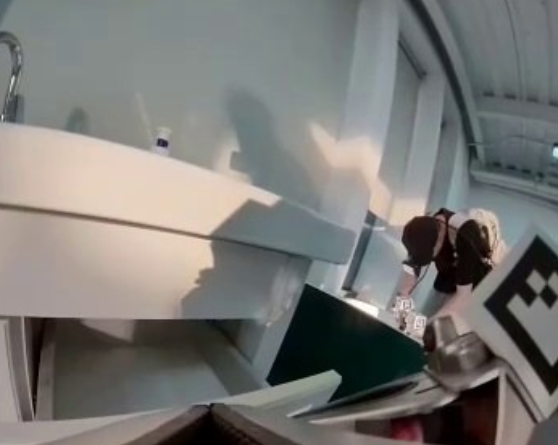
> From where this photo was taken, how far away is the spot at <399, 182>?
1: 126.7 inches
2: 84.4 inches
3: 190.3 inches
2
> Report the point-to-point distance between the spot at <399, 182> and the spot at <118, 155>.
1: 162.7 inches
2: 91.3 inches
2
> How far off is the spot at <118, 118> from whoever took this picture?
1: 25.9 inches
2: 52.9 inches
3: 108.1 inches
1
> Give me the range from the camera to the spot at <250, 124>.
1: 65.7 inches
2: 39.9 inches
2
